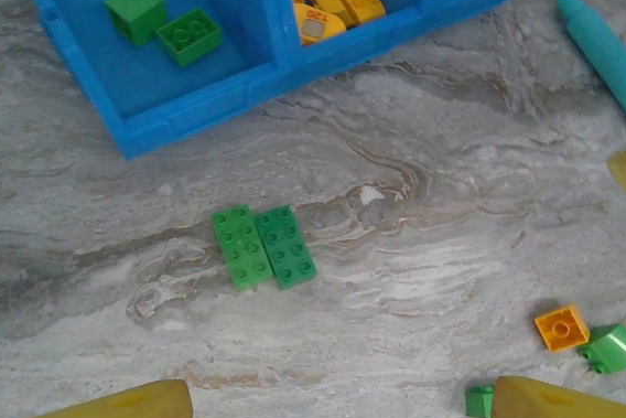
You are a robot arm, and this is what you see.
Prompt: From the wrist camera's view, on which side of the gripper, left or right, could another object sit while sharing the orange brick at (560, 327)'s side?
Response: Right.

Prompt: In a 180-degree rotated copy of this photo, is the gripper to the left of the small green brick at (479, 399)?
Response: No.

